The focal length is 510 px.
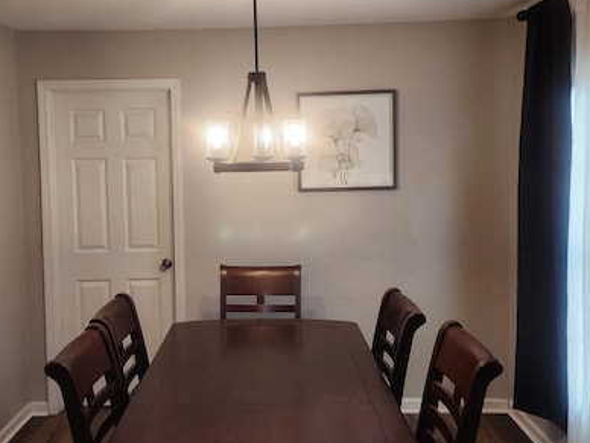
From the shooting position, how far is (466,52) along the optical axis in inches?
122

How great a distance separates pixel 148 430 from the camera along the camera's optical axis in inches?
59.9

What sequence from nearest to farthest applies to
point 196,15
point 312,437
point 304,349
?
point 312,437 < point 304,349 < point 196,15

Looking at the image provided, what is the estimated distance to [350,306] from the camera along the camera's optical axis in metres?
3.22

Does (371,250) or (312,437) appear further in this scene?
(371,250)

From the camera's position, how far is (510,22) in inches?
121

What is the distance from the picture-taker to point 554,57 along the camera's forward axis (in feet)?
8.48

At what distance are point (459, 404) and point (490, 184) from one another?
6.21ft

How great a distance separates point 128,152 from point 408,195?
173cm

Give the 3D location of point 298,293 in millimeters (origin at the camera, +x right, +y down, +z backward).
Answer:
(11, 369, -2705)

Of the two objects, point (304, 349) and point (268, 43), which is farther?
point (268, 43)

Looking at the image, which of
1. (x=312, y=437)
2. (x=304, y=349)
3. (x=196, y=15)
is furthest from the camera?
(x=196, y=15)

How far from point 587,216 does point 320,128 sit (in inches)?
56.5

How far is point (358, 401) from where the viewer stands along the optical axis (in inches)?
68.7

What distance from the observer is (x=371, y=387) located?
1850 millimetres

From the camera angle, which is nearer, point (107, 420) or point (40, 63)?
point (107, 420)

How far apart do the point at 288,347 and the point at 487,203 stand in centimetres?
166

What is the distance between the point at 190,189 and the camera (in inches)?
122

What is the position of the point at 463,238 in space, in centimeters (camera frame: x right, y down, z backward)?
(100, 10, -322)

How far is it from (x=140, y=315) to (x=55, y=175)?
40.0 inches

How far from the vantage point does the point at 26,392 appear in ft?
10.3

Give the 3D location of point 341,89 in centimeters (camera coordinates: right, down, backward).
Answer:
(27, -80, -309)

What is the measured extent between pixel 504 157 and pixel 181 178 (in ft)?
6.36
